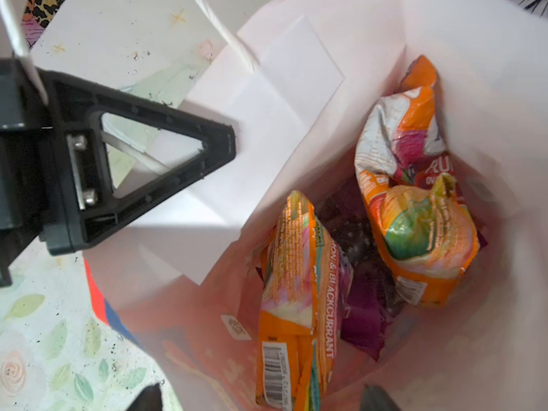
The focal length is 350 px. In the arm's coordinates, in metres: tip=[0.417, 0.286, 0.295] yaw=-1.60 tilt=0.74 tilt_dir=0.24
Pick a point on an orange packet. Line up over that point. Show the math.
Orange packet: pixel (292, 308)
Where the gripper would land: (300, 352)
Error right in the image: about -0.003 m
Error up in the image: about 0.021 m
Image right, in the arm's axes = (cos(yaw), sin(yaw)) = (cos(-1.60), sin(-1.60)) = (-0.029, -1.000)
Image up, in the arm's axes = (-sin(yaw), cos(yaw)) = (1.000, -0.029)
Move = error right * image right + error up * image up = -0.003 * (-0.029, -1.000) + 0.021 * (1.000, -0.029) = (0.021, 0.002) m
Goal = tip + move = (0.417, 0.286) + (0.021, 0.002) = (0.438, 0.288) m
Distance to move = sqrt(0.021^2 + 0.002^2) = 0.021 m
Already lined up (within 0.02 m)? 0.021 >= 0.02, so no
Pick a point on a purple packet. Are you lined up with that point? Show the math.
Purple packet: pixel (362, 313)
Where the gripper would land: (300, 352)
Error right in the image: about 0.039 m
Error up in the image: about 0.014 m
Image right, in the arm's axes = (cos(yaw), sin(yaw)) = (cos(-1.60), sin(-1.60)) = (-0.029, -1.000)
Image up, in the arm's axes = (-sin(yaw), cos(yaw)) = (1.000, -0.029)
Move = error right * image right + error up * image up = 0.039 * (-0.029, -1.000) + 0.014 * (1.000, -0.029) = (0.013, -0.039) m
Goal = tip + move = (0.417, 0.286) + (0.013, -0.039) = (0.430, 0.247) m
Distance to move = sqrt(0.013^2 + (-0.039)^2) = 0.041 m
Lined up (within 0.02 m)? 0.041 >= 0.02, so no
